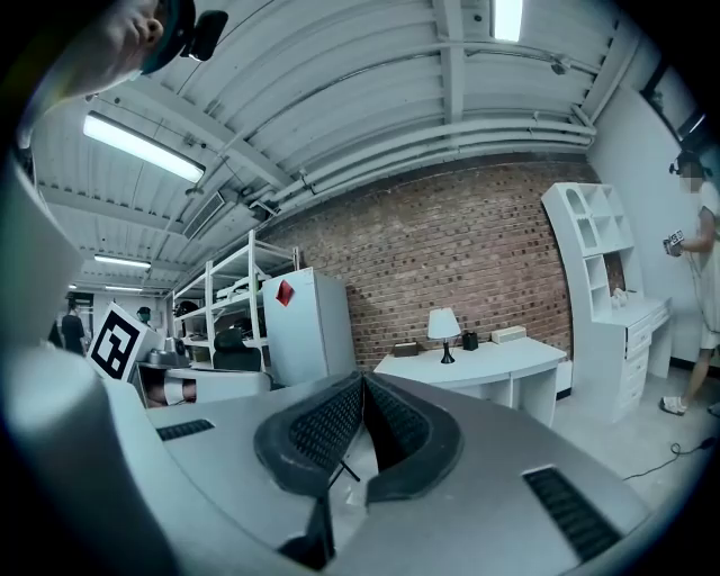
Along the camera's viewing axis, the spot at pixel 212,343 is 5 feet out.
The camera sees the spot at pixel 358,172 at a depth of 5 feet.
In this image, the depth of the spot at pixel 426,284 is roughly 5 feet.
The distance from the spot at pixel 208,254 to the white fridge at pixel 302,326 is 10 feet.
